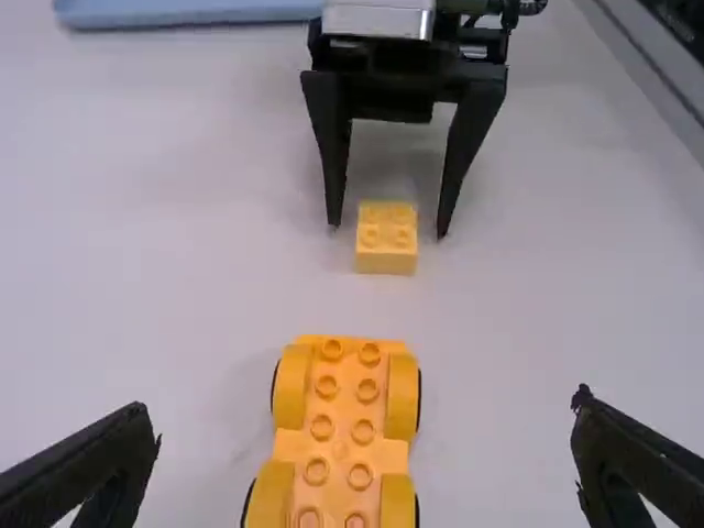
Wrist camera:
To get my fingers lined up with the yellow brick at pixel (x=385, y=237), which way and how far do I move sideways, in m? right: 0.012
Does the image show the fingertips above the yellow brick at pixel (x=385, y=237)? no
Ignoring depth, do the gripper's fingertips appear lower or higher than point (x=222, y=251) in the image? lower
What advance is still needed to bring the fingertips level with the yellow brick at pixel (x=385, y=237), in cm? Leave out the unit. 14.1
